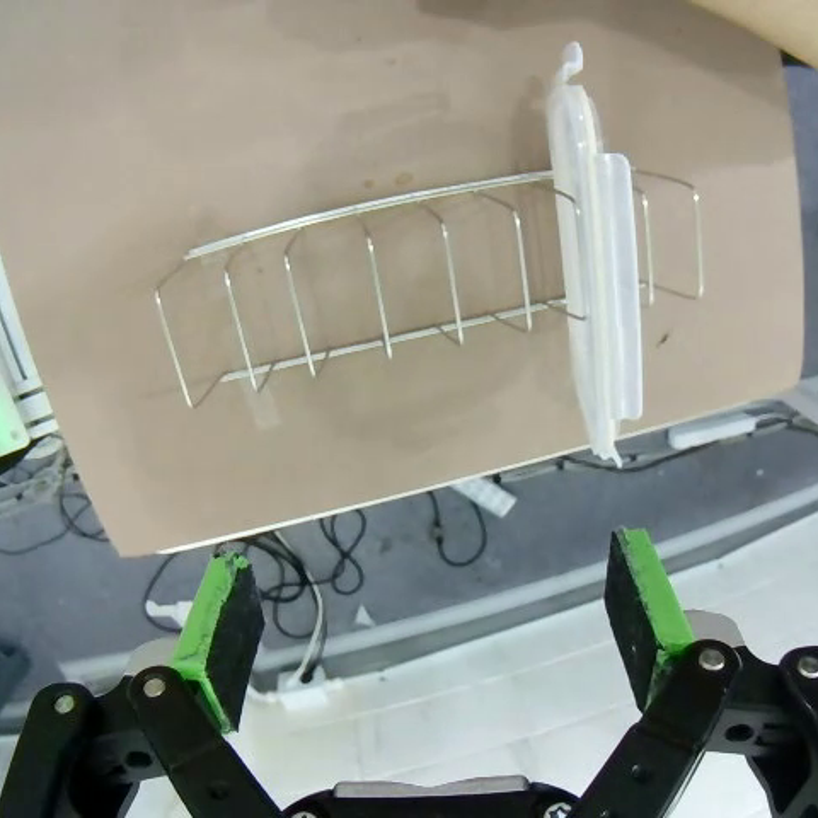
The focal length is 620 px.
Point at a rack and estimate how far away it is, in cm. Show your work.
Pixel: (483, 191)
Edge pixels: (355, 205), (389, 356)
Size in the image = sqrt((389 - 355)**2 + (356 - 205)**2) = 155 px
Physical size ~ 10.6 cm
Depth = focal length * physical size / size in the image = 620 * 10.6 / 155 = 42.4 cm
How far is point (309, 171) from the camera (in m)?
0.38
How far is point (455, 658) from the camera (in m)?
1.78
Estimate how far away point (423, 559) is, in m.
1.69
